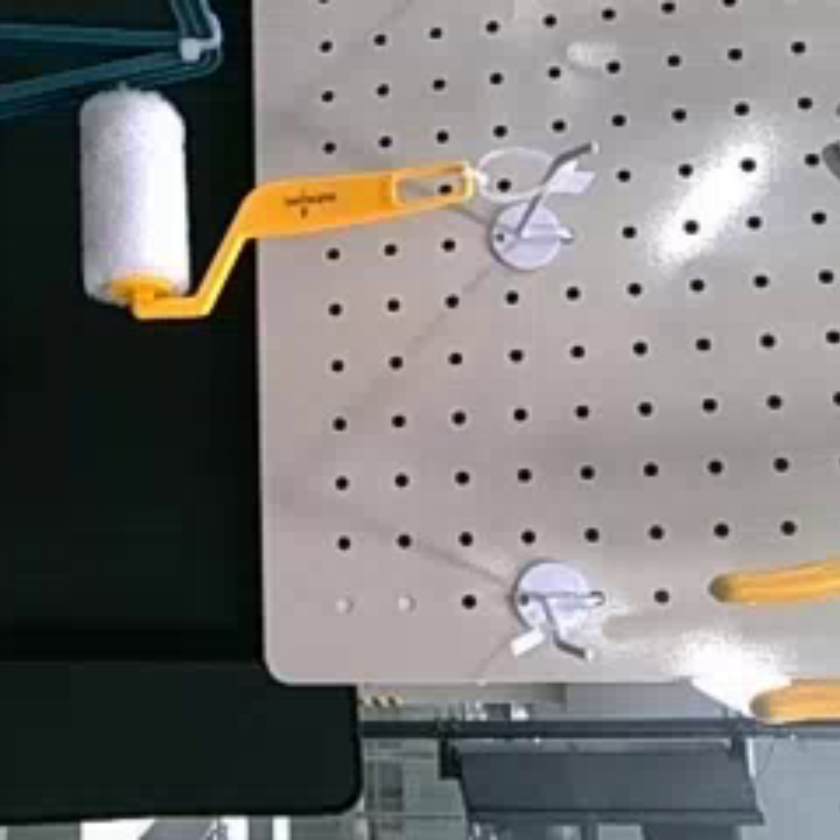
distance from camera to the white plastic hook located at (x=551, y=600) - 0.343 m
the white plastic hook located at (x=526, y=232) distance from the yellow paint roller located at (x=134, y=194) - 0.188 m
